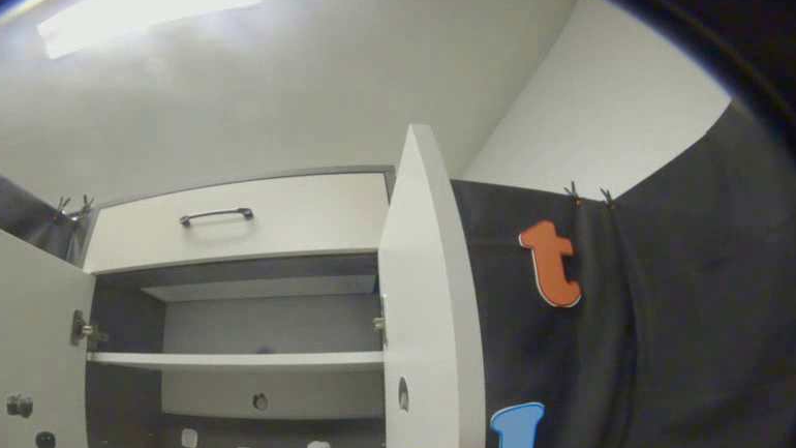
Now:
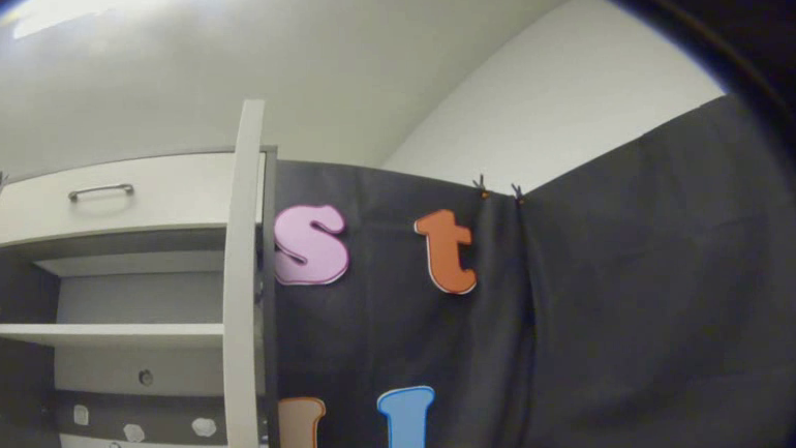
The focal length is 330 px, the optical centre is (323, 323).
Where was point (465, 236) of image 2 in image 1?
[567, 247]
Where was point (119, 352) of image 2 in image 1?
[232, 375]
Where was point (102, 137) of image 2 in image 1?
[179, 160]
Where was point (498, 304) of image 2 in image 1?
[602, 316]
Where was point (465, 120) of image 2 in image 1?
[539, 124]
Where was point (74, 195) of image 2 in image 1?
[187, 219]
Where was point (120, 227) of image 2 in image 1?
[242, 253]
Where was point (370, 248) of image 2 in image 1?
[478, 265]
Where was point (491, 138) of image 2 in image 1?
[569, 141]
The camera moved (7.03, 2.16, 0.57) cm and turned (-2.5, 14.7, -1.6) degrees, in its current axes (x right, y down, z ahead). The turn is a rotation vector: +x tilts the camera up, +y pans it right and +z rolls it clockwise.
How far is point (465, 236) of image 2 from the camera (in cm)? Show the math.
Match in image 1: (567, 247)
Lens distortion: too large to triangulate
Depth by eye ≈ 78.6 cm
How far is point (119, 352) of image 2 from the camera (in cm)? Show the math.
Match in image 1: (232, 375)
Lens distortion: too large to triangulate
Depth by eye ≈ 60.8 cm
